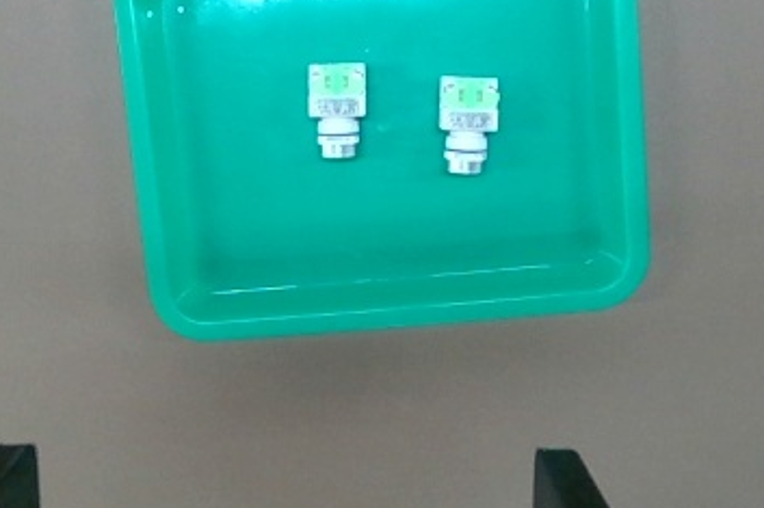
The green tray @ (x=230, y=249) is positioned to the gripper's left.
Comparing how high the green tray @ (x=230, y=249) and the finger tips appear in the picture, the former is higher.
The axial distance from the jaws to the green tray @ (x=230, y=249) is 41.7 cm.
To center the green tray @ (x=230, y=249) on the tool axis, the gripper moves 6.8 cm to the left and 4.4 cm down.
